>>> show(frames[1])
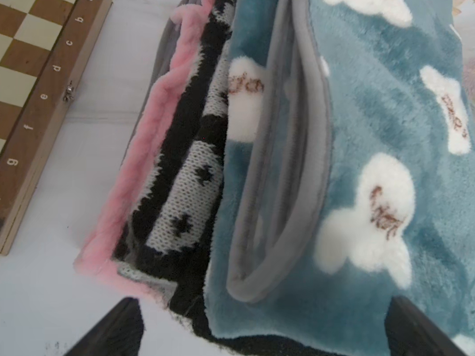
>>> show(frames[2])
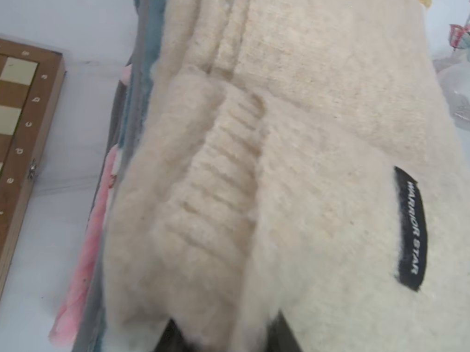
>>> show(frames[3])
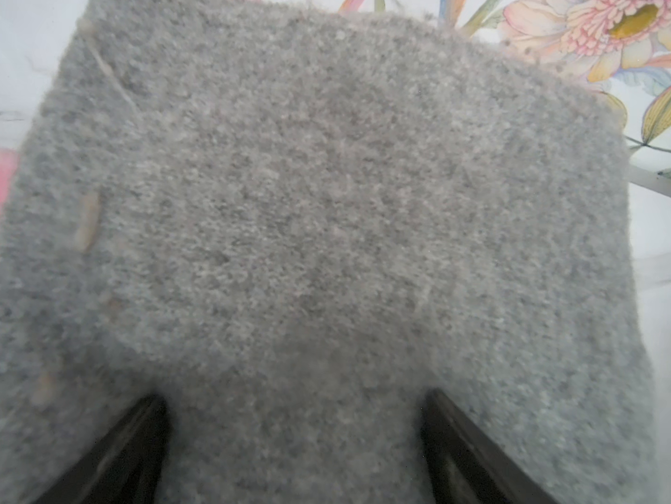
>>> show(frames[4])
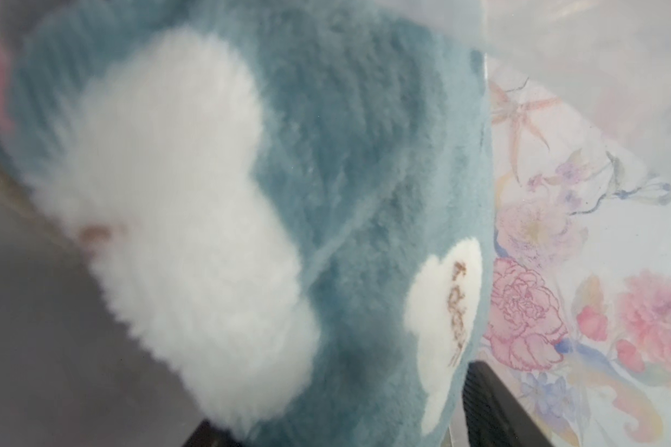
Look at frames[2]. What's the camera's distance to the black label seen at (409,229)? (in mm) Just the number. 145
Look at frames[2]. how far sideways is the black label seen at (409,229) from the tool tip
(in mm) right: 84
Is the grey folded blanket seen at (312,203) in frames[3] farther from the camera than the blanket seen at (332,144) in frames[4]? Yes.
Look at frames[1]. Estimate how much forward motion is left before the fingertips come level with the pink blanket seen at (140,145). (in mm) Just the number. 137
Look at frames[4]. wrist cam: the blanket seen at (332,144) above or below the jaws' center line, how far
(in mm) up: 64
